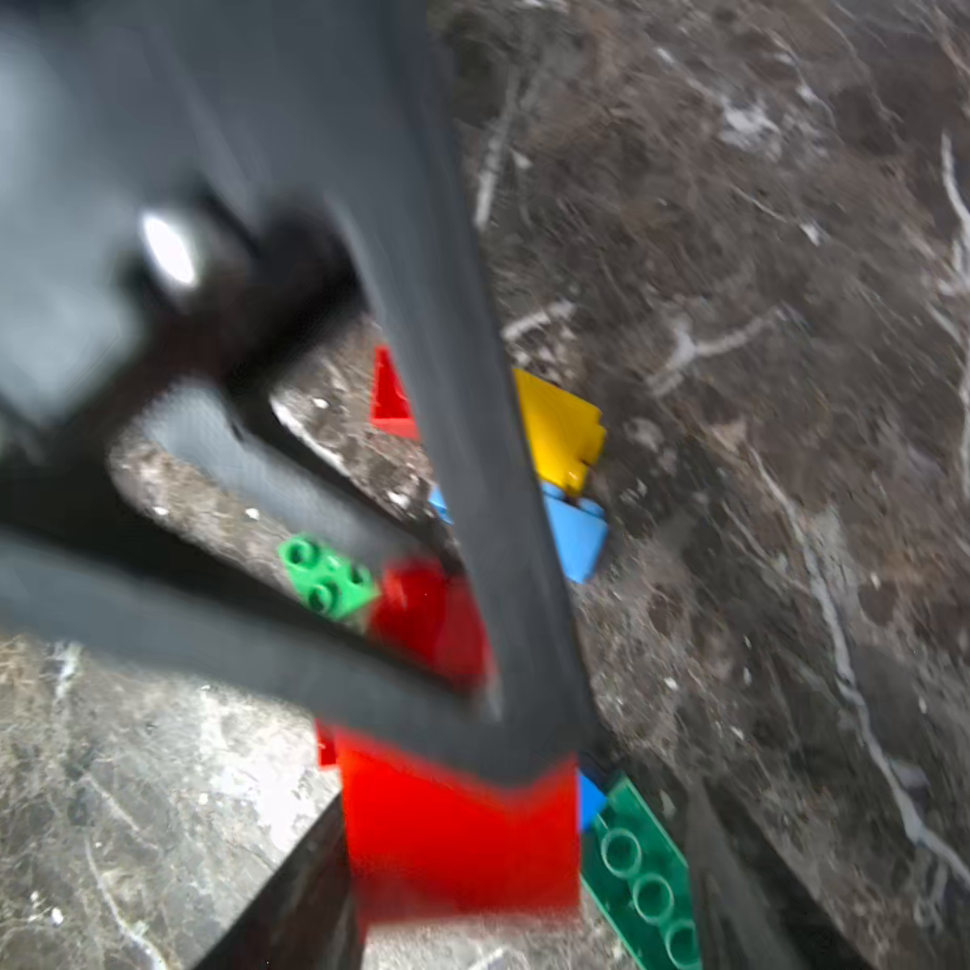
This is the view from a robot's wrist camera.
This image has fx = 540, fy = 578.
### how far is the dark green brick at pixel 648,882 off the gripper centerline, left or right (meters)? Positive means right.
0.042

### How far is it, along the gripper's heading, from the fingertips to the dark green brick at pixel 648,882 (meters)?
0.048

